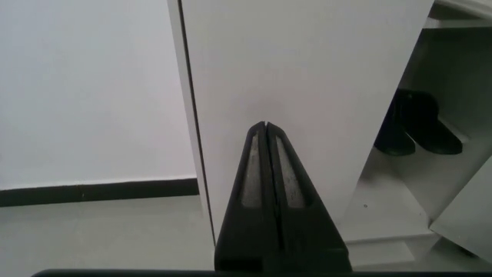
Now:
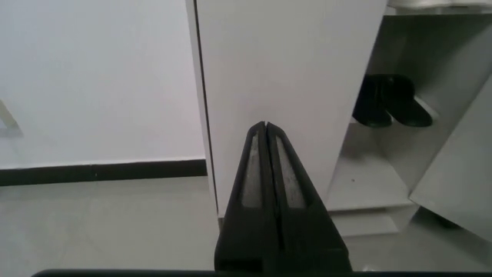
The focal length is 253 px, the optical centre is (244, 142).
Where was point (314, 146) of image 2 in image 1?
[326, 180]
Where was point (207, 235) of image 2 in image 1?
[203, 265]
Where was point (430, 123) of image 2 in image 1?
[461, 150]
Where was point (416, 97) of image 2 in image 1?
[439, 117]
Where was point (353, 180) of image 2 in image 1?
[365, 206]
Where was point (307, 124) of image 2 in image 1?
[318, 157]
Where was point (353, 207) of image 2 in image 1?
[366, 239]
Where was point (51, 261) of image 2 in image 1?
out of view
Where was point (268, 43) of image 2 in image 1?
[272, 66]
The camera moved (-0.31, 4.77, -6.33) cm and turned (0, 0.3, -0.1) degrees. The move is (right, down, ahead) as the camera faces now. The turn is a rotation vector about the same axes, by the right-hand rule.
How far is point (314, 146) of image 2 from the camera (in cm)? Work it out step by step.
Same point in image 1: (326, 180)
Lens distortion: small
Without the rotation = (326, 180) rotated by (0, -0.3, 0.1) degrees = (324, 180)
Disparity in y = 180 − 146 = 34 px
Pixels from centre = 180 − 142 = 38 px
Depth = (focal length × move down − pixels from centre × move ahead) ÷ disparity = (253 × 4.77 − 38 × (-6.33)) ÷ 34 = (1206.81 − (-240.54)) ÷ 34 = 1447.35 ÷ 34 = 42.6 cm
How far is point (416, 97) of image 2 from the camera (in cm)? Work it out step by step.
Same point in image 1: (439, 117)
Lens distortion: small
Without the rotation = (439, 117) rotated by (0, -0.3, 0.1) degrees = (437, 117)
Disparity in x = 437 − 416 = 21 px
Pixels from centre = 437 − 244 = 193 px
Depth = (focal length × move right − pixels from centre × move ahead) ÷ disparity = (253 × (-0.31) − 193 × (-6.33)) ÷ 21 = (-78.43 − (-1221.69)) ÷ 21 = 1143.26 ÷ 21 = 54.4 cm
